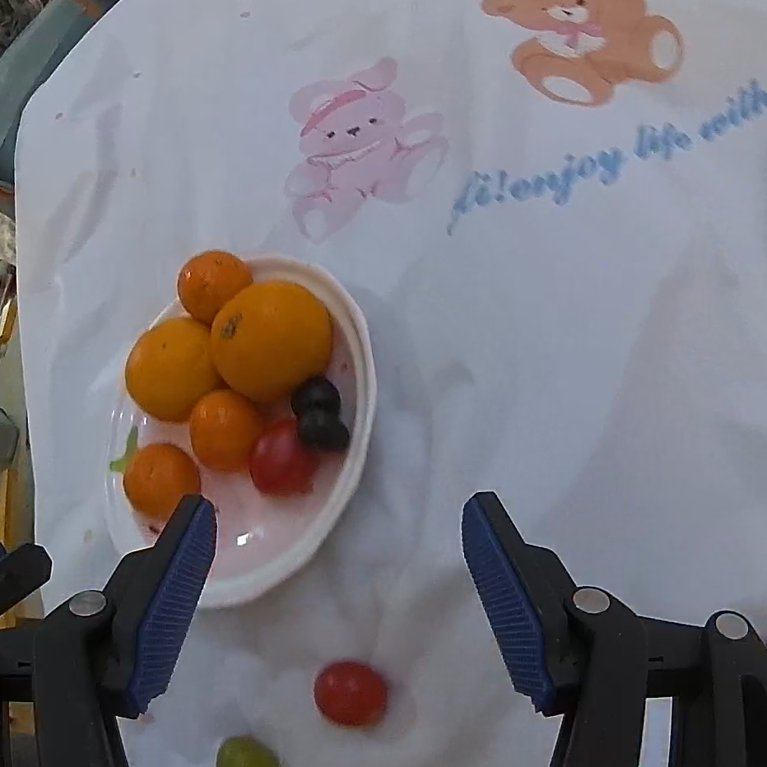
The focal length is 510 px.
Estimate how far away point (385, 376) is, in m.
0.23
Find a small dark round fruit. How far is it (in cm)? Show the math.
Location: (319, 430)
Opposite edges: (296, 430), (348, 430)
Apparent span = 348 - 296 = 52 px
Physical span ≈ 2.3 cm
Depth = focal length × physical span / apparent span = 510 × 2.3 / 52 = 22.6 cm
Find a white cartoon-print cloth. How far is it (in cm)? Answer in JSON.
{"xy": [685, 281], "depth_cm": 16.1}
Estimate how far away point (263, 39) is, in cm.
37.7
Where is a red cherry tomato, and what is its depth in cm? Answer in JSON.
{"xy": [347, 690], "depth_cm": 17.7}
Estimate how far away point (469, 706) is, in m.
0.16
